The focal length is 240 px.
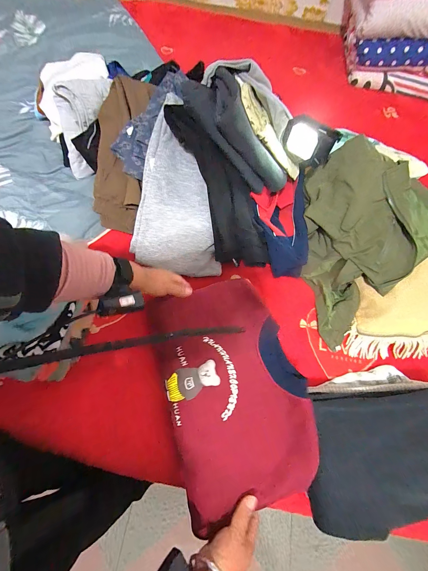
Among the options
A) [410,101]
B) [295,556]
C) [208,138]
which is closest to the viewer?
[208,138]

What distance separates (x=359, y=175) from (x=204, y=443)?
0.642 metres

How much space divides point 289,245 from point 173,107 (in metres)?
0.416

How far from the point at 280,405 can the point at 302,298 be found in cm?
28.4

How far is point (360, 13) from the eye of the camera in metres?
0.958

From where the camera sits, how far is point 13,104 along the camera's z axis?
800 millimetres

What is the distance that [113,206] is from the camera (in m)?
0.605

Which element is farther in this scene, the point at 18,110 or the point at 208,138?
the point at 18,110

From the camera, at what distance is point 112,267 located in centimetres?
38.3

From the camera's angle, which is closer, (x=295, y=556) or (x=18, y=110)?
(x=18, y=110)

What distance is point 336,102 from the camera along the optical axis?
1050mm

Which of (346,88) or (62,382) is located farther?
(346,88)

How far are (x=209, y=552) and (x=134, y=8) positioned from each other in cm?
228.9

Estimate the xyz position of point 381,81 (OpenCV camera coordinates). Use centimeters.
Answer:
(69.7, -84.8, 99.2)

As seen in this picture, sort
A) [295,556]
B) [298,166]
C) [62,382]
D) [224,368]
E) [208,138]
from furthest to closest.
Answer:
[295,556], [298,166], [208,138], [62,382], [224,368]

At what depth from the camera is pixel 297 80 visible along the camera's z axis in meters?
1.069

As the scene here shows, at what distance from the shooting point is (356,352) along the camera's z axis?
54.9 cm

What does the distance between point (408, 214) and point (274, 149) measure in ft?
1.130

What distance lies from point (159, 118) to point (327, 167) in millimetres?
425

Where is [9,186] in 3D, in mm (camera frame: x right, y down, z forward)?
(-514, -248, 599)

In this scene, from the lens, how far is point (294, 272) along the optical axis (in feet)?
2.012

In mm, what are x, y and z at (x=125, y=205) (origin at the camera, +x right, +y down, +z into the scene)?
(-221, -199, 597)

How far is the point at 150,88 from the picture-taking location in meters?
0.660
